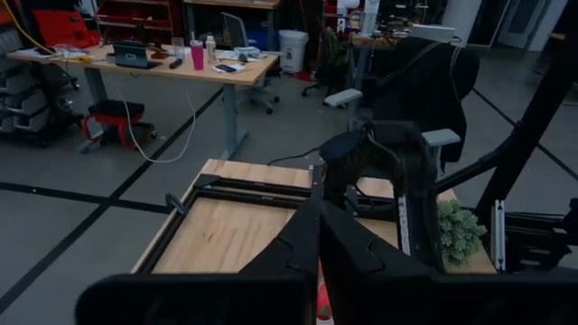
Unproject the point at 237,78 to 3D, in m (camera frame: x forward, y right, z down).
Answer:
(1.958, -0.362, -0.586)

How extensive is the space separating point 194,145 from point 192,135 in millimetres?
217

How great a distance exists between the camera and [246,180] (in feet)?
2.865

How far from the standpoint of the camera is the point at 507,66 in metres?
5.328

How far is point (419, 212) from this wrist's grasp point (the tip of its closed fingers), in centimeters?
29.1

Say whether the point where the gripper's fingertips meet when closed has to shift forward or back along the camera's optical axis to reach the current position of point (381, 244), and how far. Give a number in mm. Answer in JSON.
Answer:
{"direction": "back", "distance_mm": 39}

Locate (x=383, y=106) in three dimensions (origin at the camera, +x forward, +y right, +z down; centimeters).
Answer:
(181.0, 57.2, -36.8)

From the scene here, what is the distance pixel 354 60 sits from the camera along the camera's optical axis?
8.337 feet

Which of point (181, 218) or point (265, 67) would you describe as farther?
point (265, 67)

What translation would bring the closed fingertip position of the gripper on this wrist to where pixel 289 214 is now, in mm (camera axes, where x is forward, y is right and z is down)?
(655, -14, 109)

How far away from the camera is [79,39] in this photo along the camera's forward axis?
2.370 m

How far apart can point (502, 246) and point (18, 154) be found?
131.20 inches

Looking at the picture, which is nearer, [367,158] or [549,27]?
[367,158]

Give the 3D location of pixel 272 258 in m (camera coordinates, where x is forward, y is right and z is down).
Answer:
(0.064, -0.004, 0.020)

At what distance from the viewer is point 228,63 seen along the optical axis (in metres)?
2.229

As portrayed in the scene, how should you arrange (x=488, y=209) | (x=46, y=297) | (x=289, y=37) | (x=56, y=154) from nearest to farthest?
1. (x=488, y=209)
2. (x=46, y=297)
3. (x=56, y=154)
4. (x=289, y=37)

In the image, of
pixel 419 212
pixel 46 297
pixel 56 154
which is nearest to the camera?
pixel 419 212

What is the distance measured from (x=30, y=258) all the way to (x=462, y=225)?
2.102 m

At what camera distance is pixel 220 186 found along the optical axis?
827 mm

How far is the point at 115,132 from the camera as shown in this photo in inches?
105.91

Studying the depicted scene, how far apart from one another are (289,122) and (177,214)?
105.56 inches

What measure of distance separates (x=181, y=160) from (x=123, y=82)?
218.6 cm

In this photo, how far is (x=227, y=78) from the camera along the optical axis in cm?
193.7

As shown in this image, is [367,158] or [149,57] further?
[149,57]

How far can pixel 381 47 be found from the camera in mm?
2161

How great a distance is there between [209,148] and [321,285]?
93.95 inches

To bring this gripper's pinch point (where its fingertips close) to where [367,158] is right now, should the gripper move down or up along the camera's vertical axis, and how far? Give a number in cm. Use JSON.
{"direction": "up", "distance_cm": 2.9}
